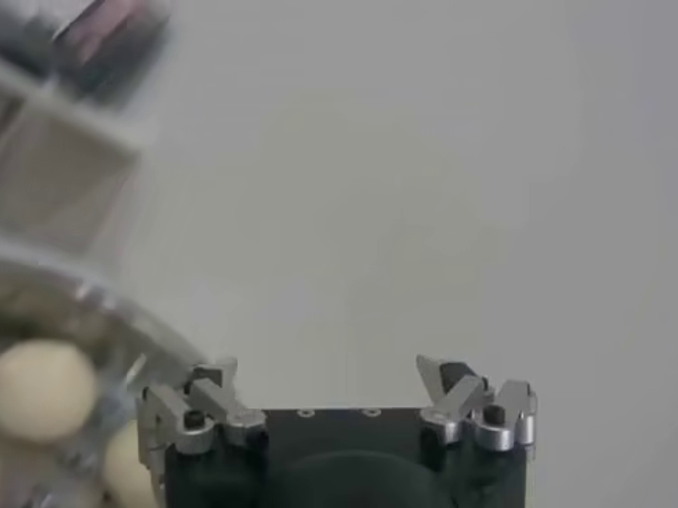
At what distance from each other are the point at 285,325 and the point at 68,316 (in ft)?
0.962

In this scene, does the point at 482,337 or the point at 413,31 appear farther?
the point at 413,31

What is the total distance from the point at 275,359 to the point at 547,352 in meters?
0.326

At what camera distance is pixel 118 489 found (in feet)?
0.986

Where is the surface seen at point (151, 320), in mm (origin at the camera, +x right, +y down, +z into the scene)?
(-169, 60, 399)

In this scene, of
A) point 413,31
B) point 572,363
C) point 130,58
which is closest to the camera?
point 572,363

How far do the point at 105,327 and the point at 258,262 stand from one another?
306mm

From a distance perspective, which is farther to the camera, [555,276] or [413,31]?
[413,31]

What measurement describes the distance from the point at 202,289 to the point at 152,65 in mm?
617

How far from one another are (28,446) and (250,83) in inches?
26.75

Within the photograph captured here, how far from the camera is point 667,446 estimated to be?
15.21 inches

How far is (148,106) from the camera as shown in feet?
3.245

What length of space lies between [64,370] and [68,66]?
3.589 ft

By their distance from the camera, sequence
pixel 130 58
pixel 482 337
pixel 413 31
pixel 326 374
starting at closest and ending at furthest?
1. pixel 482 337
2. pixel 326 374
3. pixel 413 31
4. pixel 130 58

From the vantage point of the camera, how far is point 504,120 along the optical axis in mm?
531

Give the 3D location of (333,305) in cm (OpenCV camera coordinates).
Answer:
(-0.8, 6.5, 57.9)

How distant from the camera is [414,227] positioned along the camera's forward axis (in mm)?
550

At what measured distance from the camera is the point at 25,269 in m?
0.332

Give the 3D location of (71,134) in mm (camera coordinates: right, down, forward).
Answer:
(-640, -285, 1050)

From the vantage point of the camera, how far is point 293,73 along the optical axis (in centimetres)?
75.3

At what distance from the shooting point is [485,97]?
1.810ft

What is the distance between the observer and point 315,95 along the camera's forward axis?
0.707m
